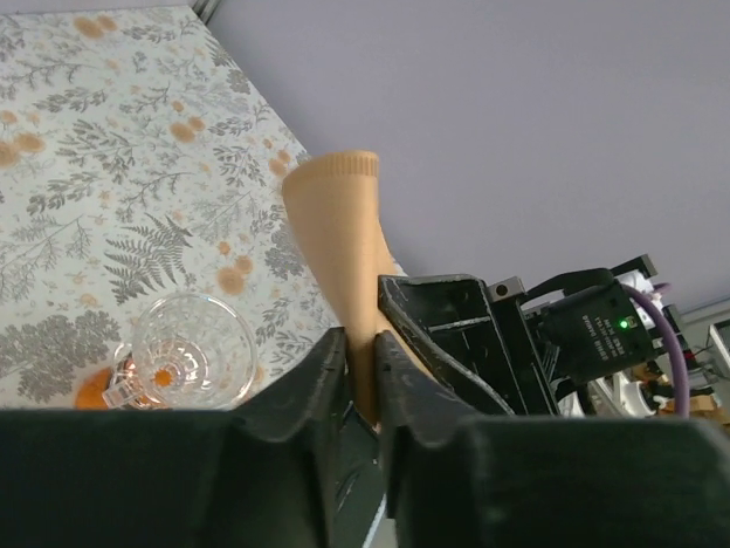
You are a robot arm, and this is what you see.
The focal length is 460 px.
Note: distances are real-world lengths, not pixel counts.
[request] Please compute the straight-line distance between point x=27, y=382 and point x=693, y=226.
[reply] 97.1 centimeters
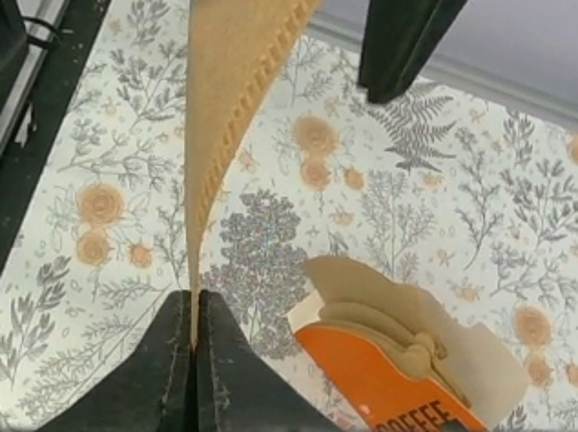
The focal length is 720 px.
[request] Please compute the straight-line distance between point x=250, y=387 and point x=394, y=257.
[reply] 58.1 centimeters
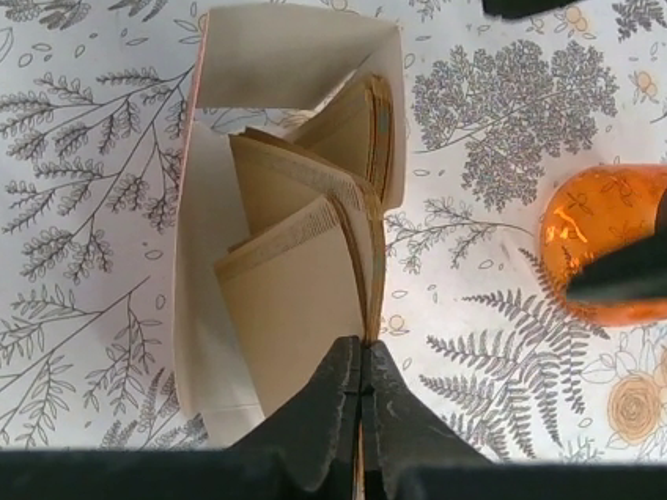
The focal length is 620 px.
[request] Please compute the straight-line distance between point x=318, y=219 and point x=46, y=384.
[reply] 16.2 centimeters
